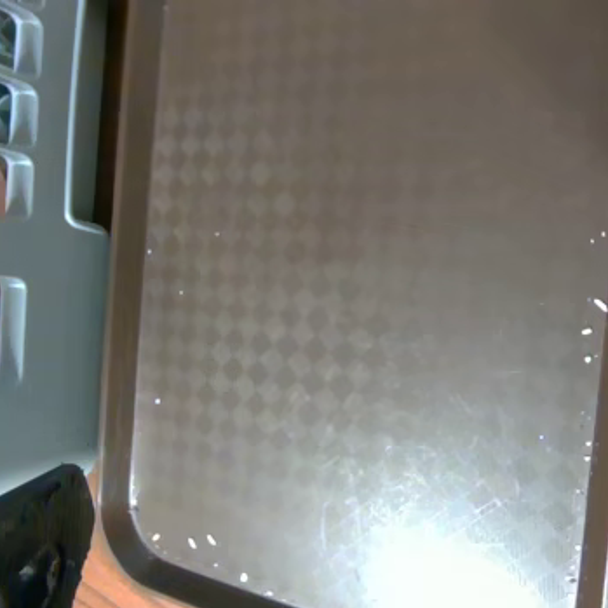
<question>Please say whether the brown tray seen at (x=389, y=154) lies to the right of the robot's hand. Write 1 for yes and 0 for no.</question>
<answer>1</answer>
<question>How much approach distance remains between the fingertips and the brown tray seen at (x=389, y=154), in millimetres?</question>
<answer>roughly 227 mm</answer>
